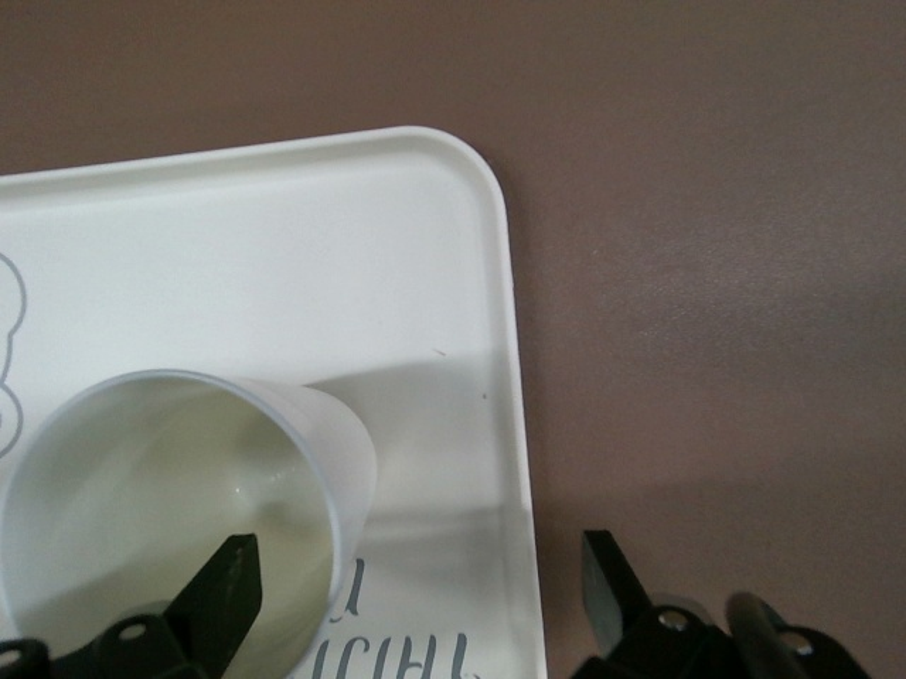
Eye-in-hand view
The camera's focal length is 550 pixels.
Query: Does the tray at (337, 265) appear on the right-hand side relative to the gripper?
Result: No.
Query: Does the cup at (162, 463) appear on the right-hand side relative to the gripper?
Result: No.
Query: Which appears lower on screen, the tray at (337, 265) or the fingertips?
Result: The fingertips.
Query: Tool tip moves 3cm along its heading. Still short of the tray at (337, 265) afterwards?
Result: Yes.
